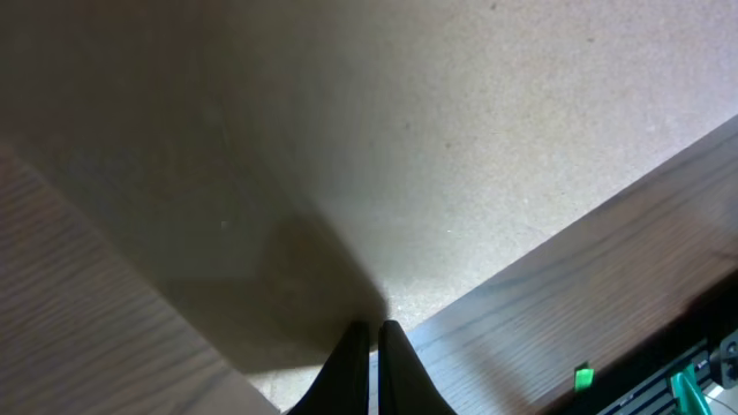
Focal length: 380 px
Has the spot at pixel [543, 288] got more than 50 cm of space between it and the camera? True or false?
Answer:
False.
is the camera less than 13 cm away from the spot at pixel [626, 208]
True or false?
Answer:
False.
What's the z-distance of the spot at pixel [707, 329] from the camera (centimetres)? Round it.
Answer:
Somewhere near 30 cm.
